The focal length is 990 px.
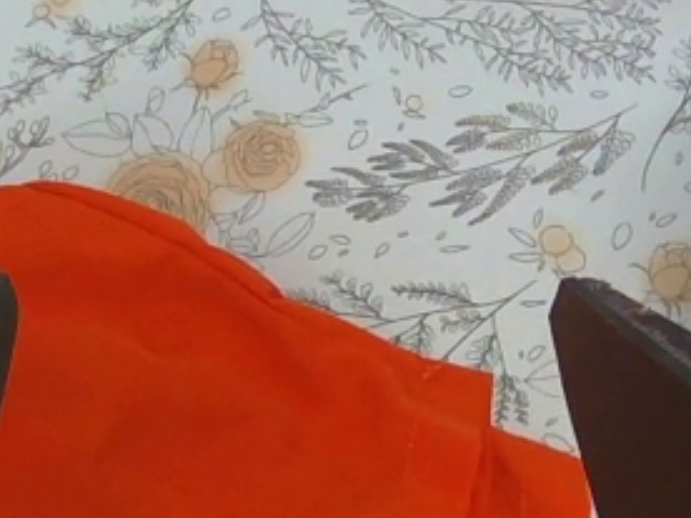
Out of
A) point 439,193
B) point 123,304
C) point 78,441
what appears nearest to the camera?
point 78,441

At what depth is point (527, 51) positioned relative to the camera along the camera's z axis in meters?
0.344

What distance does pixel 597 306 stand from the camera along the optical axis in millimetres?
135

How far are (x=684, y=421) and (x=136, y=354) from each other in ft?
0.660

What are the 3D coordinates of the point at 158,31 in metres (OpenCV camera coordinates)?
(-0.069, -0.084, 0.354)

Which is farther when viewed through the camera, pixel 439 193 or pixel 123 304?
pixel 439 193

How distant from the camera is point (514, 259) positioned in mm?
328

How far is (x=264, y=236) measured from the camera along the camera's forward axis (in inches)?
13.15

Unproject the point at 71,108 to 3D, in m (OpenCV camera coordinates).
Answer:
(-0.100, -0.054, 0.349)

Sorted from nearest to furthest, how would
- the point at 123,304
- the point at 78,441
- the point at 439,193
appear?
the point at 78,441, the point at 123,304, the point at 439,193

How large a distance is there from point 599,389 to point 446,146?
0.211 metres

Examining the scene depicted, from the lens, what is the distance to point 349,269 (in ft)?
1.082

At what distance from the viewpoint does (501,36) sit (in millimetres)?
346

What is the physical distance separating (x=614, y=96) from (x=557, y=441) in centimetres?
11.8

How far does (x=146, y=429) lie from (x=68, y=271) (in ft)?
0.182

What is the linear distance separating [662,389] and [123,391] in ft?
0.638

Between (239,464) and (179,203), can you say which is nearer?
(239,464)

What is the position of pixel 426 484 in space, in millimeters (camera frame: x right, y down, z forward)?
(22, 62, 281)

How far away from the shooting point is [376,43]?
1.142ft

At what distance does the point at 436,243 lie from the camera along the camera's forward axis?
13.00 inches

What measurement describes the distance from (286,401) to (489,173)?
0.348ft

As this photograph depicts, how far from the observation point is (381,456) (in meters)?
0.285

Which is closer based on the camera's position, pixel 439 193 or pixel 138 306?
pixel 138 306
